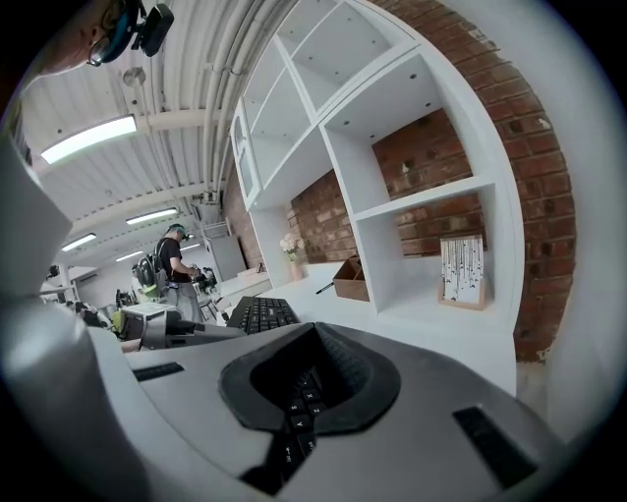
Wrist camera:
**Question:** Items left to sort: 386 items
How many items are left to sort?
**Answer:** 386 items

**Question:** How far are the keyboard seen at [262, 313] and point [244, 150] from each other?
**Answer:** Roughly 0.86 metres.

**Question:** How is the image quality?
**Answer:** It is a brightly lit fisheye view with curved distortion, dark corners and a blurry near edge.

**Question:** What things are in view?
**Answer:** There are white shelves, a brick wall, a black keyboard, flowers in a vase, a brown box, a patterned item on a shelf, ceiling lights and a person in the background.

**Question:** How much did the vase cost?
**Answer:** The photo can't show what the vase cost, so I can't tell.

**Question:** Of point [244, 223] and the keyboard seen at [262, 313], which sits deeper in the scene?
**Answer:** Point [244, 223].

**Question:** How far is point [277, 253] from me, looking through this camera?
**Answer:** Roughly 0.95 metres.

